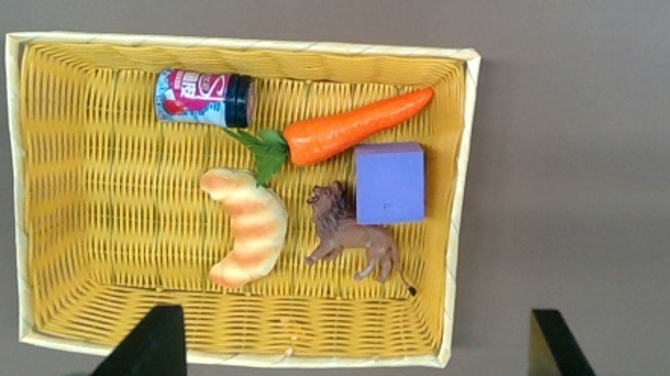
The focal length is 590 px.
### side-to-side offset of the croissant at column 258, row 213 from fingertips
The side offset from the fingertips to the croissant at column 258, row 213 works out to 117 millimeters left.

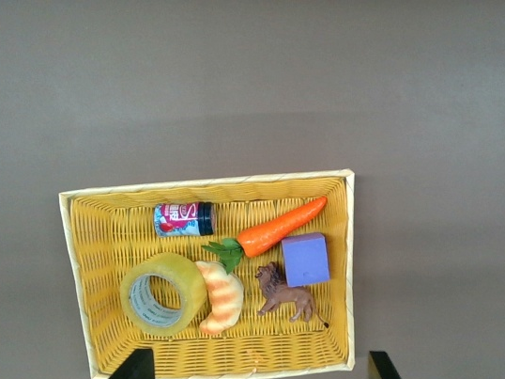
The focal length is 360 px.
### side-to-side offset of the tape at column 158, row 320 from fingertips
The side offset from the fingertips to the tape at column 158, row 320 works out to 175 millimeters left.

